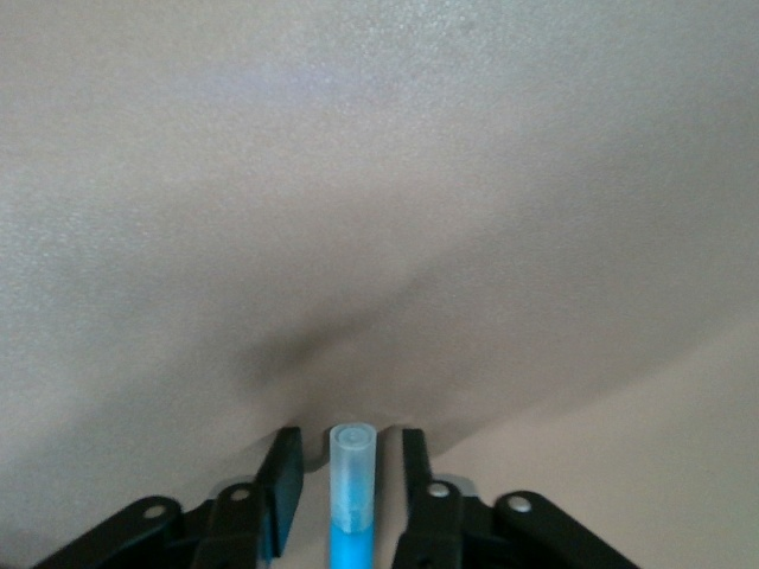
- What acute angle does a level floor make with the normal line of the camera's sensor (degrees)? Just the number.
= 72
